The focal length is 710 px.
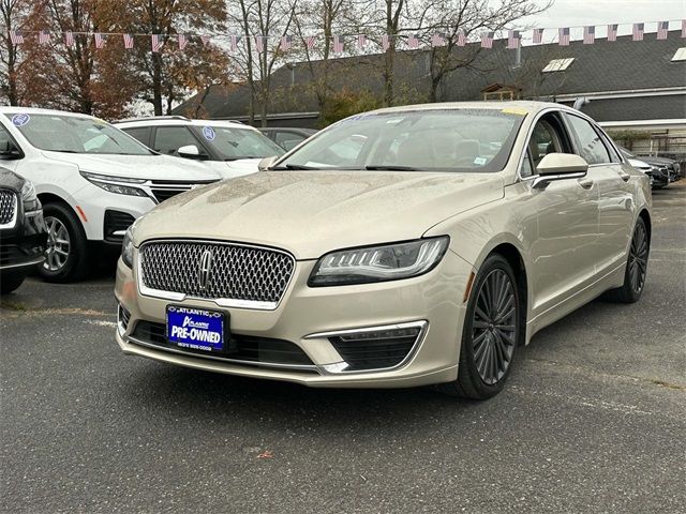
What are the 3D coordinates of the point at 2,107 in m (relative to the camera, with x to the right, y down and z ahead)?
(-3.54, -1.56, 7.41)

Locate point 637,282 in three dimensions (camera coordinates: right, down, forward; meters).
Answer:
(2.38, 0.20, 5.75)

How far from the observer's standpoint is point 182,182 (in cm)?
675

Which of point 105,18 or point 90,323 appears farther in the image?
point 105,18

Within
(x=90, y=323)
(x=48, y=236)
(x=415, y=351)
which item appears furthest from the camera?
(x=48, y=236)

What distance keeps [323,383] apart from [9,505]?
1259 millimetres

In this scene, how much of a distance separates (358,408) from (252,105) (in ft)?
91.5

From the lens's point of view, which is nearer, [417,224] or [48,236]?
[417,224]

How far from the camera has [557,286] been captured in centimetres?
421

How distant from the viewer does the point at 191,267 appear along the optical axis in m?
3.19

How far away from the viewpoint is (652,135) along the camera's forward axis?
31188 millimetres

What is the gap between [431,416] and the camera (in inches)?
132

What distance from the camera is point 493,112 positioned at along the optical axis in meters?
4.46

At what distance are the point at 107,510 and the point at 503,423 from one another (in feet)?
5.72

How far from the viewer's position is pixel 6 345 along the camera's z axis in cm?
449

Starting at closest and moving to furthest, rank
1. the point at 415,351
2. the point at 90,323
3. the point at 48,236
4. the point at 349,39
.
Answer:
the point at 415,351, the point at 90,323, the point at 48,236, the point at 349,39

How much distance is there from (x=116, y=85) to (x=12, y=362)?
2545 centimetres

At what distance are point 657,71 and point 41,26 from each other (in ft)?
91.0

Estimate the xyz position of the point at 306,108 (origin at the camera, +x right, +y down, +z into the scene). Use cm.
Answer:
(-206, -827, 3962)

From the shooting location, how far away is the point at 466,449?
9.85ft

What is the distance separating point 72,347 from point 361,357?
7.50ft

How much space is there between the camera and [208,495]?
2623 mm

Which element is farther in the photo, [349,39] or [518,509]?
[349,39]
